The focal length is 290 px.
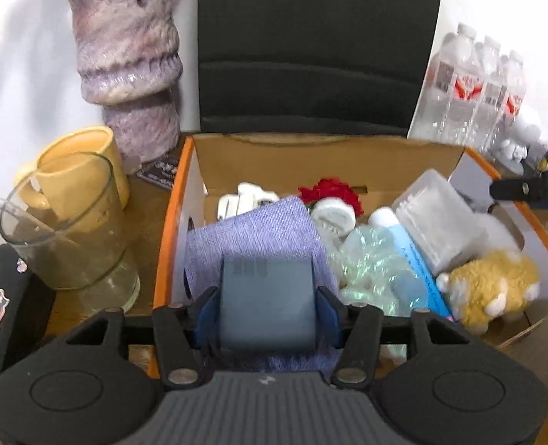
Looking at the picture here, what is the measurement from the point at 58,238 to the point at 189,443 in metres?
0.12

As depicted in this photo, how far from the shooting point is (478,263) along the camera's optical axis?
0.18m

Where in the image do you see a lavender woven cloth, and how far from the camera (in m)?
[256, 228], 0.188 m

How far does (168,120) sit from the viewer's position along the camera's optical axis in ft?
1.07

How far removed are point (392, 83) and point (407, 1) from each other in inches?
3.83

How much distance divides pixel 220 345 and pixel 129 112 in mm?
277

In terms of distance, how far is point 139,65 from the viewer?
24.1 cm

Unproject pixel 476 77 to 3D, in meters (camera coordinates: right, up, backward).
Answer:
(0.307, 0.219, -0.315)

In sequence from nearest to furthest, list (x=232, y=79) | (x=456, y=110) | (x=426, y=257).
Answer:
(x=426, y=257)
(x=232, y=79)
(x=456, y=110)

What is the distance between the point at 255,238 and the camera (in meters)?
0.18

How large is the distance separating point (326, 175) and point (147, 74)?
218 millimetres

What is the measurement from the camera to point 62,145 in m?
0.24

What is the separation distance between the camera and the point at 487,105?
348 mm

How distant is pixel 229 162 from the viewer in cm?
25.9

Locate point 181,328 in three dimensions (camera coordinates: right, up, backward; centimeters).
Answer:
(-2.9, -3.4, -8.4)

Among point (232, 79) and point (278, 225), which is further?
point (232, 79)

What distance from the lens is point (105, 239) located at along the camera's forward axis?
143 mm

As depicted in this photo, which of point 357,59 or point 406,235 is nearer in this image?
point 406,235

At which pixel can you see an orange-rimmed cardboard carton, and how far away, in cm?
(179, 193), 18.0 cm
